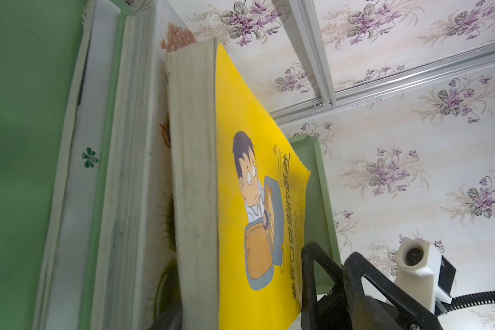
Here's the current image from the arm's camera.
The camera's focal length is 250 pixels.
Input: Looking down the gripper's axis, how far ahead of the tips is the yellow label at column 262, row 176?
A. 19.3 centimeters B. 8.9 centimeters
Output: B.
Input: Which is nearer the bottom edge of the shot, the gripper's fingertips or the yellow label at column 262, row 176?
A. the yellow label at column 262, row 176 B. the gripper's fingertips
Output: B.
